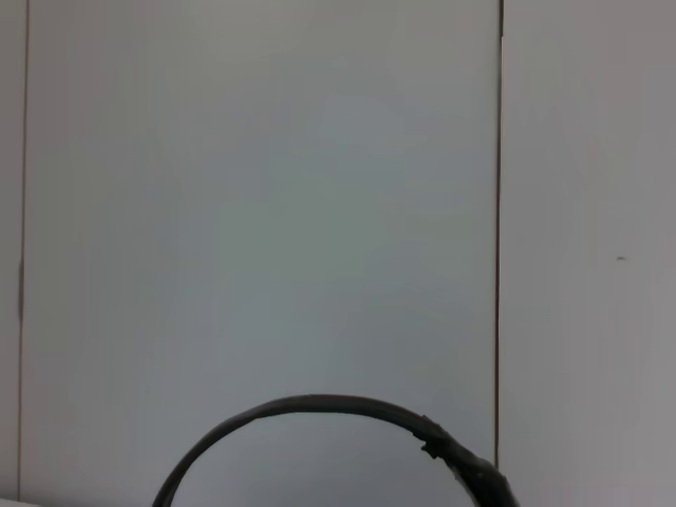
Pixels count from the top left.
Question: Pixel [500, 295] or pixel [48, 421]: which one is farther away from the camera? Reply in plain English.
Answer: I think pixel [48, 421].

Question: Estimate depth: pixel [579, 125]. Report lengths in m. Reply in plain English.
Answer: Roughly 0.424m.

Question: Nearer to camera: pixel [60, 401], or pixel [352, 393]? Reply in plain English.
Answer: It looks like pixel [352, 393] is nearer.

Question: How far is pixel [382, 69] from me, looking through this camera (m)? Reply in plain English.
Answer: Close to 0.457m.

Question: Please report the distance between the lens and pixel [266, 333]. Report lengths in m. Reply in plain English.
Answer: 0.486m.

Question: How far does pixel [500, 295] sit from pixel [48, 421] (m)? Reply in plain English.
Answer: Somewhere around 0.390m.

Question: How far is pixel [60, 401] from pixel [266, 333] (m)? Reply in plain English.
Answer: About 0.198m, straight-line.

